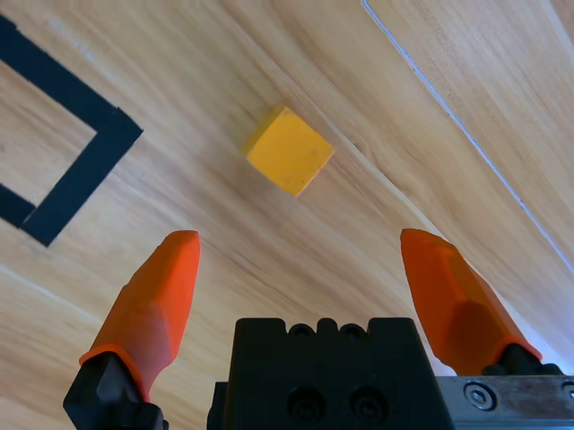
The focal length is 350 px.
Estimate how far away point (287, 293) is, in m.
0.279
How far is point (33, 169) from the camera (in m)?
0.216
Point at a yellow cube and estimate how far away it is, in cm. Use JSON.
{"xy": [289, 150], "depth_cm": 20.5}
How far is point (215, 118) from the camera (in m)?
0.228
